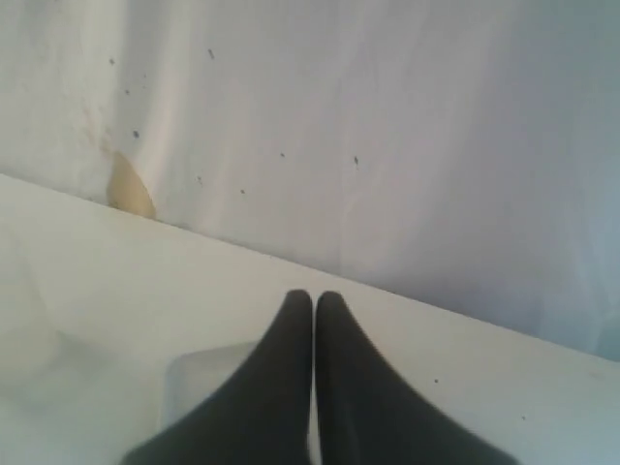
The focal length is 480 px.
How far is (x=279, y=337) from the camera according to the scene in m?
0.09

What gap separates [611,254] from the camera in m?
0.49

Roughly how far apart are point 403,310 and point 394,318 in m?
0.02

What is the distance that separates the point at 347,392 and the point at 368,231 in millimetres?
538

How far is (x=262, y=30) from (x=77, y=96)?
37.0 cm

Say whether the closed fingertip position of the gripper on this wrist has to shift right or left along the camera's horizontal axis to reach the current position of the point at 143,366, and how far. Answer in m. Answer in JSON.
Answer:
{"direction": "left", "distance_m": 0.184}

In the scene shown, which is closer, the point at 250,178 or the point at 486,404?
the point at 486,404

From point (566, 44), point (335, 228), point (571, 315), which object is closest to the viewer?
point (566, 44)

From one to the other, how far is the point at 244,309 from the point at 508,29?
0.43 meters

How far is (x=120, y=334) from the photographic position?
0.58 m

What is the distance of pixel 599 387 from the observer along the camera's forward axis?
0.49 m

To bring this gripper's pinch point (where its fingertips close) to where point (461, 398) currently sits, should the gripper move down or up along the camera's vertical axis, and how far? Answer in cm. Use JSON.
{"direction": "down", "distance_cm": 15.4}

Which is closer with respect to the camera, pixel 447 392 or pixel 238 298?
pixel 447 392

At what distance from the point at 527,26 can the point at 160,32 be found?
0.44 m

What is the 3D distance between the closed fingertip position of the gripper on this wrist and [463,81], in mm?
436

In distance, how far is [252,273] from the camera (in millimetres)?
666

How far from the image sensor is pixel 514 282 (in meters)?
0.55

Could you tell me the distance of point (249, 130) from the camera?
0.63m

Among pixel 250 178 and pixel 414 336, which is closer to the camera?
pixel 414 336

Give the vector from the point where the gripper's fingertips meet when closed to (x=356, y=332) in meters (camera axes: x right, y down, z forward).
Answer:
(0.008, -0.010, -0.025)

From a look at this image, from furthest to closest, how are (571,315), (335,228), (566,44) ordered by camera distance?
(335,228)
(571,315)
(566,44)

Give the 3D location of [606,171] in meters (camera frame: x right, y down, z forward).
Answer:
(0.287, -0.039, 0.464)

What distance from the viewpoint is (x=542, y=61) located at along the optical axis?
45.4cm

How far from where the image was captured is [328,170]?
598mm

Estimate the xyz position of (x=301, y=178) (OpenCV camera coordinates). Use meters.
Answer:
(-0.009, -0.044, 0.622)

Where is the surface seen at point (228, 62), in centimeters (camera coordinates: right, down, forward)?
(-10.2, -19.0, 60.5)

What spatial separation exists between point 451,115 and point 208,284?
1.238 feet
